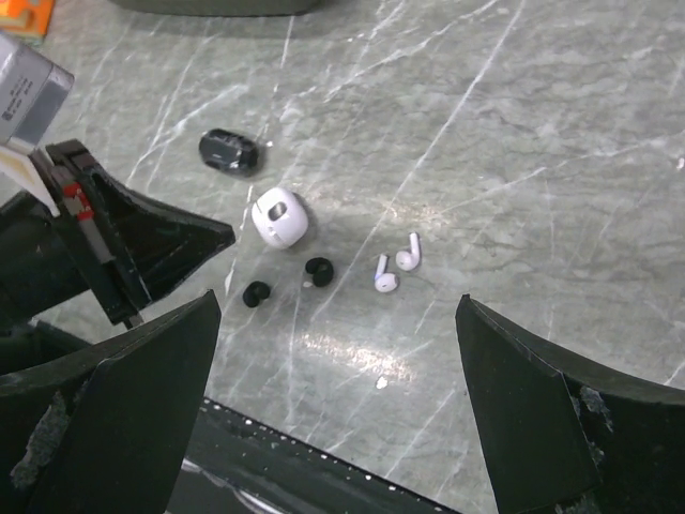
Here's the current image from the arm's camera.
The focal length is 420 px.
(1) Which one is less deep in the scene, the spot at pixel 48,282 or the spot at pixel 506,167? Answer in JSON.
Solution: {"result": "spot at pixel 48,282"}
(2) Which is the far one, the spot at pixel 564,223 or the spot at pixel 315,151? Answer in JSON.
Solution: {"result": "spot at pixel 315,151"}
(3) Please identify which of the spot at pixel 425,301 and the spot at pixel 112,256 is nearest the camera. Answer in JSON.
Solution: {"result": "spot at pixel 112,256"}
